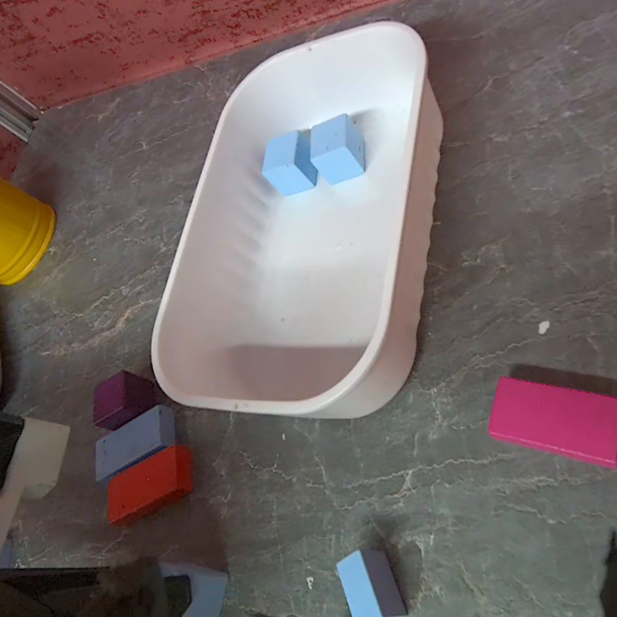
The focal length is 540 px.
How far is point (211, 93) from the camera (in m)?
0.543
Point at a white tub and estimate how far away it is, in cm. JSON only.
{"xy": [286, 322], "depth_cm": 37.4}
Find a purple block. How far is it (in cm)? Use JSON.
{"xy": [125, 396], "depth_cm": 38.3}
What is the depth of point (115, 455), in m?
0.381
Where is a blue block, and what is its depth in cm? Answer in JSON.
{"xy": [378, 610], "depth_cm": 24.8}
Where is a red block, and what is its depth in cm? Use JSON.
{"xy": [153, 483], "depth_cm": 35.6}
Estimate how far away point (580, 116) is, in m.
0.338
